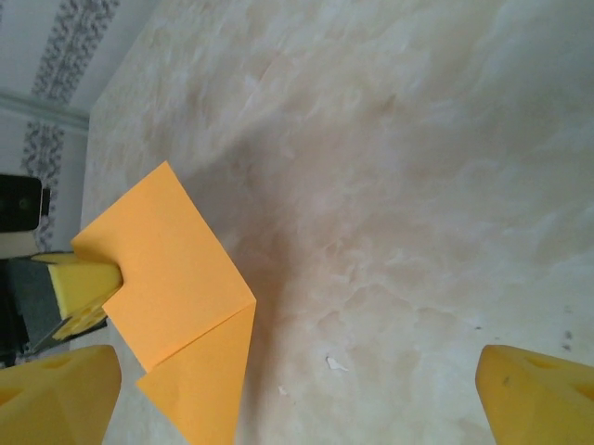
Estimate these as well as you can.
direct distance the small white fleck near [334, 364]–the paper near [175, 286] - 107 mm.
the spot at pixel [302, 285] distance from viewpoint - 242 mm.
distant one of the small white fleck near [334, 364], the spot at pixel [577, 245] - The small white fleck near [334, 364].
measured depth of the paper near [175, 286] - 224 mm.
